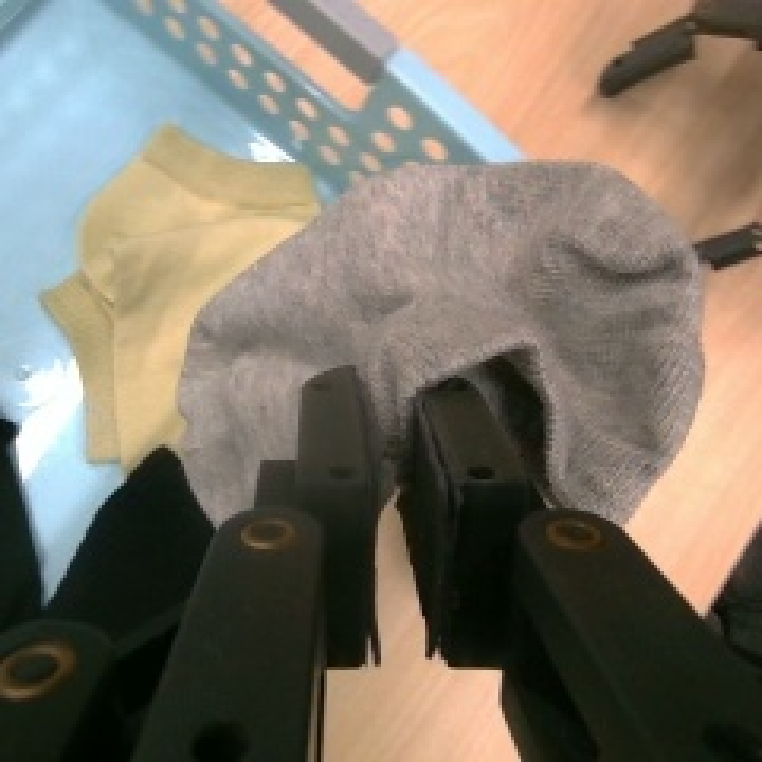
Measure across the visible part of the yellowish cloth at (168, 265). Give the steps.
Real span: about 11.0 cm
Opposite edges: (85, 404), (233, 159)
Apparent span = sqrt((233 - 85)^2 + (404 - 159)^2) = 286 px
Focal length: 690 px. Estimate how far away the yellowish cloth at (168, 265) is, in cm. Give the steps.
Depth = focal length * real span / apparent span = 690 * 11.0 / 286 = 26.5 cm
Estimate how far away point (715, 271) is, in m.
0.316
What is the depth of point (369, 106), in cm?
22.4
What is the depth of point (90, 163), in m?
0.264
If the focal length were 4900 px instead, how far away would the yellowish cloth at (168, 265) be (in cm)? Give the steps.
Depth = focal length * real span / apparent span = 4900 * 11.0 / 286 = 188.5 cm
